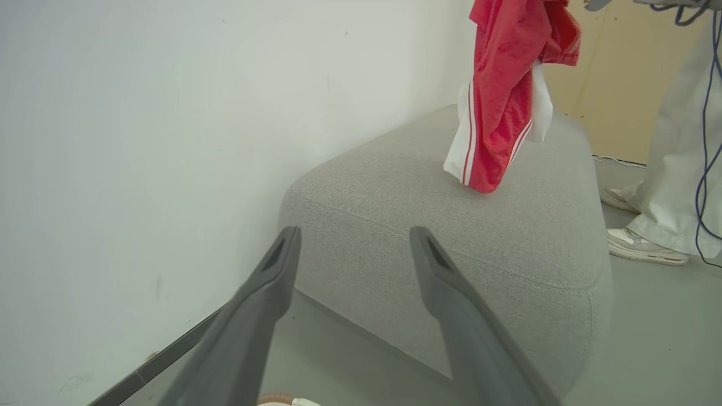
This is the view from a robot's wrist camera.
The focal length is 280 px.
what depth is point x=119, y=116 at 14.5 inches, roughly.
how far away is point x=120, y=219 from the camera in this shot Close to 15.9 inches.
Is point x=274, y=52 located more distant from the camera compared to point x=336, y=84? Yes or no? No.
